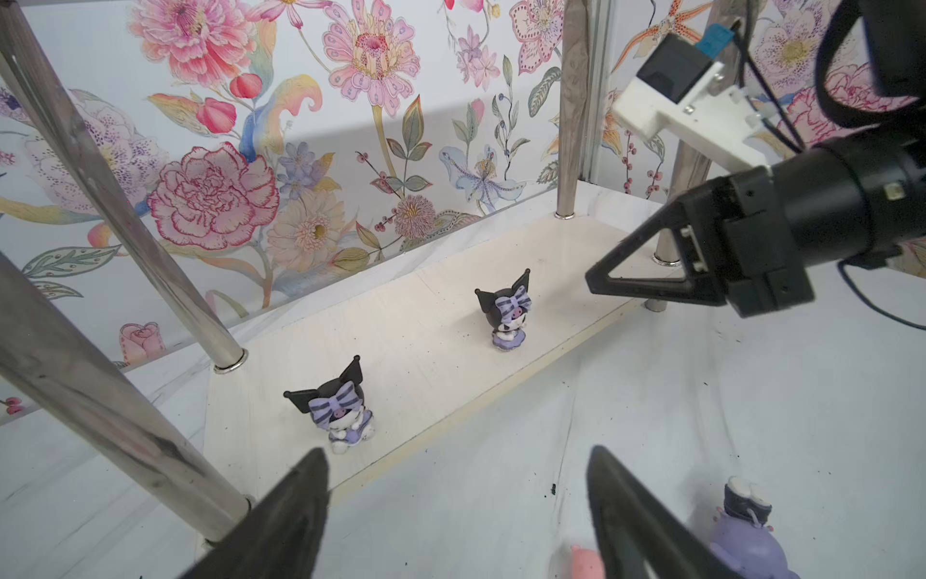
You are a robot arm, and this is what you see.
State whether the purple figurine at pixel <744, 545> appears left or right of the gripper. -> right
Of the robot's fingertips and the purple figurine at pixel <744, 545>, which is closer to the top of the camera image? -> the robot's fingertips
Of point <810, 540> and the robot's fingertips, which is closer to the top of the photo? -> the robot's fingertips
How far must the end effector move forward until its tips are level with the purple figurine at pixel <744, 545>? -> 4.8 centimetres
